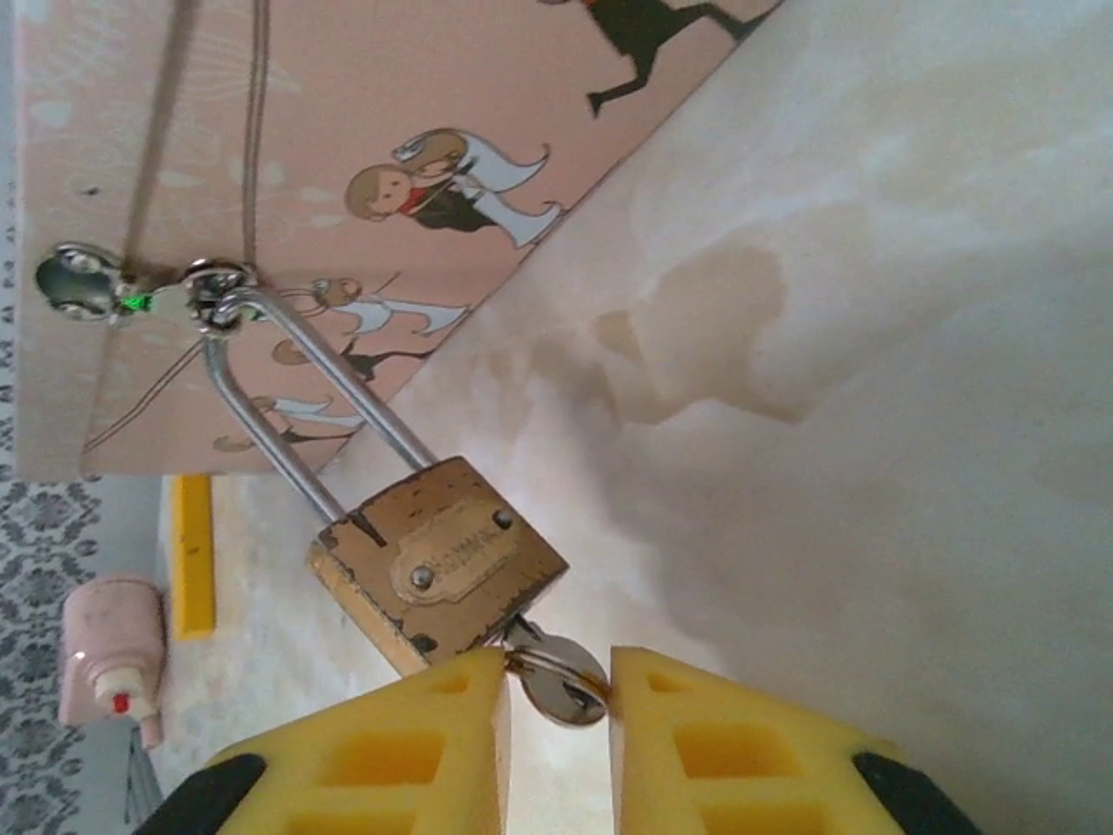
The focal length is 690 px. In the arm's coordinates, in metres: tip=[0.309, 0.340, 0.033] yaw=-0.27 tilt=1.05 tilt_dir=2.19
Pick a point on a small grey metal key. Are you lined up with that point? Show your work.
Small grey metal key: at (560, 675)
Where the gripper would land if lowered straight down: (561, 683)
Error right in the picture ≈ 0.001 m
Error up in the picture ≈ 0.001 m
Picture right, in the arm's axes = (cos(yaw), sin(yaw)) = (cos(-0.27), sin(-0.27)) = (0.964, -0.267)
Picture up, in the arm's axes = (-sin(yaw), cos(yaw)) = (0.267, 0.964)
Move = error right × picture right + error up × picture up = 0.001 × (0.964, -0.267) + 0.001 × (0.267, 0.964) = (0.001, 0.001) m
New position = tip + move = (0.309, 0.340) + (0.001, 0.001) = (0.310, 0.341) m
Length of the move = √(0.001² + 0.001²) = 0.001 m
Lined up (within 0.02 m)? 0.001 < 0.02, so yes
